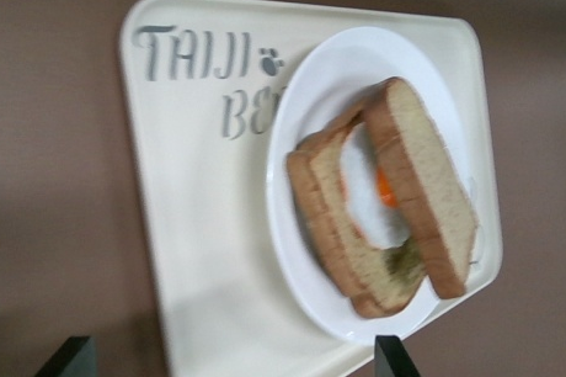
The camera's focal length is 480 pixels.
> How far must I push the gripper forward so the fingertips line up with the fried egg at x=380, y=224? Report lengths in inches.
Around 6.6 in
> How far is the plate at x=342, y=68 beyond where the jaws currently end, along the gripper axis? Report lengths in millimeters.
Around 196 mm
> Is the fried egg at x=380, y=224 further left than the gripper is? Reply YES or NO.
NO
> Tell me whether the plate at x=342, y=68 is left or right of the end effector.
Right
